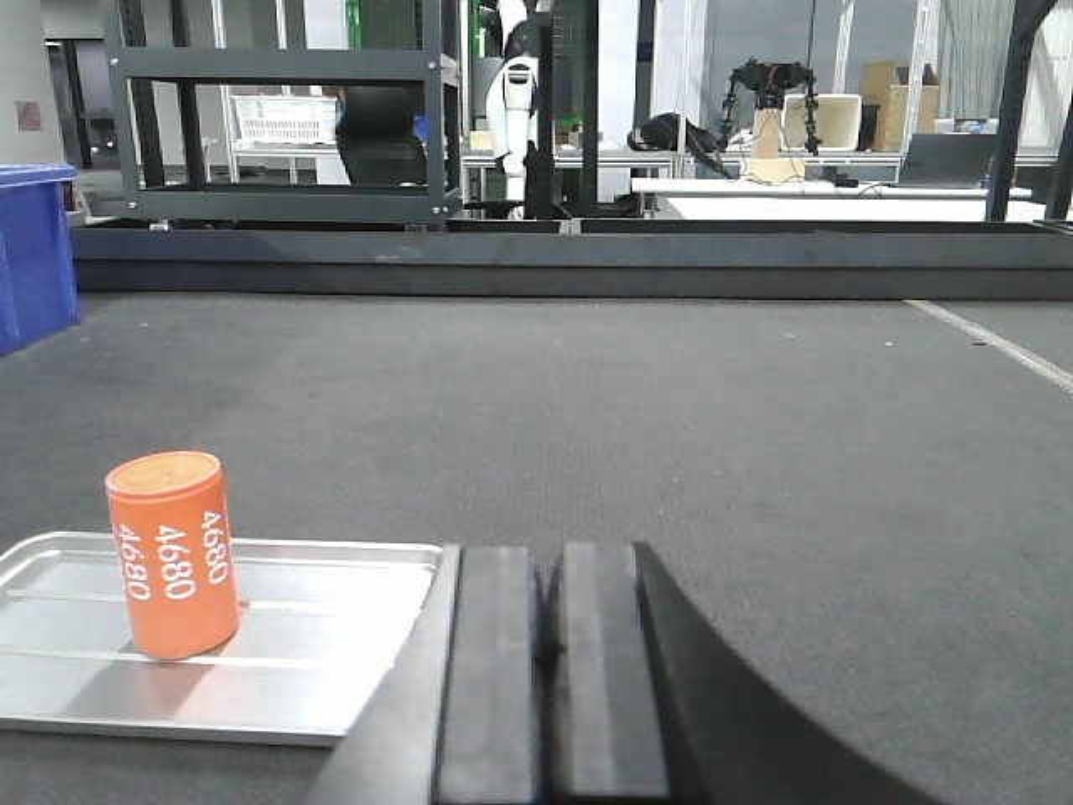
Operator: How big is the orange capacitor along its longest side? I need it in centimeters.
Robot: Around 9.2 cm, longest side.
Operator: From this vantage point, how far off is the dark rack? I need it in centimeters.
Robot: About 161.2 cm.
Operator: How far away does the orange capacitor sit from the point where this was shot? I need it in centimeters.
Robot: 36.2 cm.
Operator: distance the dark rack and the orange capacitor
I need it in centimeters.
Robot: Roughly 145.9 cm in a straight line.
